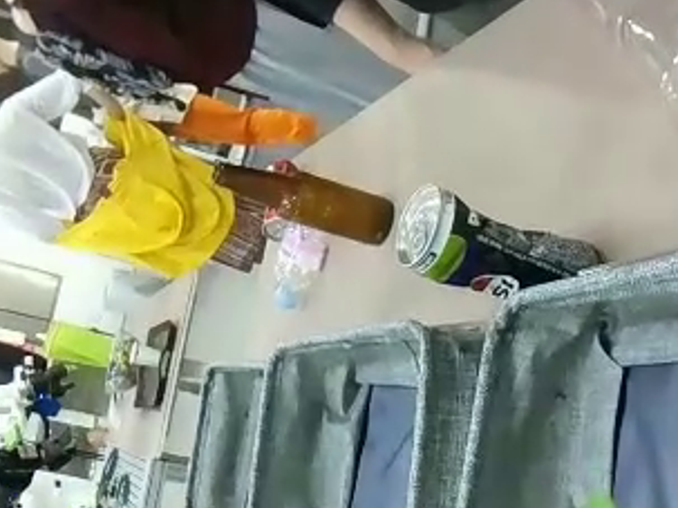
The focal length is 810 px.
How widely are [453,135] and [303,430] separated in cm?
31.8

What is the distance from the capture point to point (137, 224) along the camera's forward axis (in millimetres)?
2545

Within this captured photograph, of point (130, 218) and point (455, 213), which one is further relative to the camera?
point (130, 218)

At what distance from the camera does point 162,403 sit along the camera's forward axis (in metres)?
2.356

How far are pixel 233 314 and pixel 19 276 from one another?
10.570 ft

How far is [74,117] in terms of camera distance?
8.798 ft

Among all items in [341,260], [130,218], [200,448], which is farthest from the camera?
[130,218]

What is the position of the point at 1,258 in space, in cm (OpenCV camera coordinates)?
(-229.1, 0.7, 518.7)

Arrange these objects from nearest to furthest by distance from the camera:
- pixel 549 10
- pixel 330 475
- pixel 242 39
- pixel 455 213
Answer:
pixel 455 213, pixel 549 10, pixel 330 475, pixel 242 39

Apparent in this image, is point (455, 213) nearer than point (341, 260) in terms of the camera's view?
Yes

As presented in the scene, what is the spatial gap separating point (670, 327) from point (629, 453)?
76 millimetres

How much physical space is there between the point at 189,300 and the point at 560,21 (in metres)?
2.043

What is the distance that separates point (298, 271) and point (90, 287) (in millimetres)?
4640

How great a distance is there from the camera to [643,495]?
0.415m

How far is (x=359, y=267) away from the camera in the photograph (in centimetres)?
90.0

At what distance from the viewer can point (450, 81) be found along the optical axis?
80.2 centimetres

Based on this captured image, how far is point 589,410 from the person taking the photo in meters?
0.465

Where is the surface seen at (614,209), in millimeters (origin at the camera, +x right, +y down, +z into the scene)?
(183, -31, 520)

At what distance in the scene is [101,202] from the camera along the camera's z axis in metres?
2.549

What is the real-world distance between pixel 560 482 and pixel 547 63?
1.133 ft

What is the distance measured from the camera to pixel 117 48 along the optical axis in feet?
6.892

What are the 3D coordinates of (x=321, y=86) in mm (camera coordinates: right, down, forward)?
(-51, -494, 2350)

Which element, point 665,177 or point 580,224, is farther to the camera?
point 580,224
